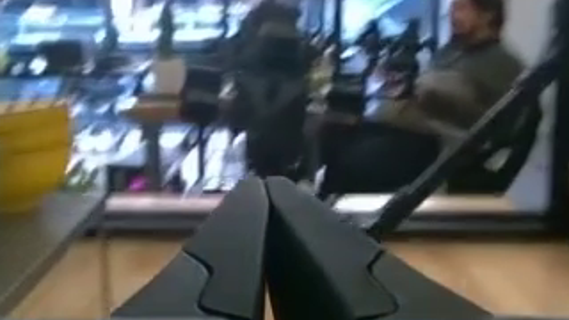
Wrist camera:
The distance between the lens and the spot at pixel column 214, row 118 is 606mm.
The spot at pixel column 288, row 36 sits 601mm from the camera.
The spot at pixel column 57, row 196 lies at a distance from the spot at pixel column 303, row 297 of about 449mm.
In the depth comparison of the spot at pixel column 281, row 265 and the spot at pixel column 464, row 217, the closer one is the spot at pixel column 281, row 265.
Comparing the spot at pixel column 303, row 297 with the spot at pixel column 25, row 143, the object at greater depth is the spot at pixel column 25, row 143.
The image puts the spot at pixel column 57, row 196 at a depth of 483mm.
The actual distance between the spot at pixel column 214, row 118 and the spot at pixel column 25, row 143 is close to 234mm.
